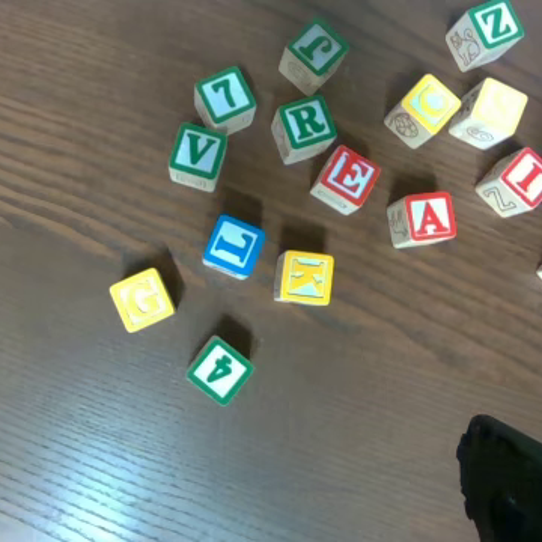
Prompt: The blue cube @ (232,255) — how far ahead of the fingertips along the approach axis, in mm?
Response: about 197 mm

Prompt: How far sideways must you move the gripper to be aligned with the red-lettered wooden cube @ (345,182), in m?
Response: right by 0.077 m

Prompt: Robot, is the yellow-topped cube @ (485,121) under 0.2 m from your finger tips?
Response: no

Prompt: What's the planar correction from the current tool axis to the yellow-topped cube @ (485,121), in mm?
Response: right by 168 mm, up by 22 mm

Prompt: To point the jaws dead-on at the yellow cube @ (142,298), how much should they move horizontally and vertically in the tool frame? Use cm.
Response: left by 4.6 cm, down by 6.9 cm

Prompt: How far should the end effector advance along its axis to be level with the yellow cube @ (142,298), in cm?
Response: about 18.1 cm

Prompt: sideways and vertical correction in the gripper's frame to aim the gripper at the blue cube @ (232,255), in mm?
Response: right by 8 mm, down by 48 mm

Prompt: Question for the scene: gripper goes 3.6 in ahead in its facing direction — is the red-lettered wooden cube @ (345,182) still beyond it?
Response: yes

